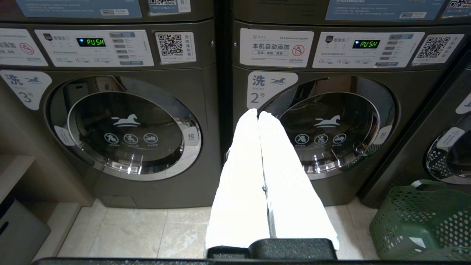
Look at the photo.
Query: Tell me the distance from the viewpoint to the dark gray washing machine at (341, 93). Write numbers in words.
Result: thirty-one inches
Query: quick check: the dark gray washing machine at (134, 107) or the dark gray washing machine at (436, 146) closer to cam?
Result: the dark gray washing machine at (134, 107)
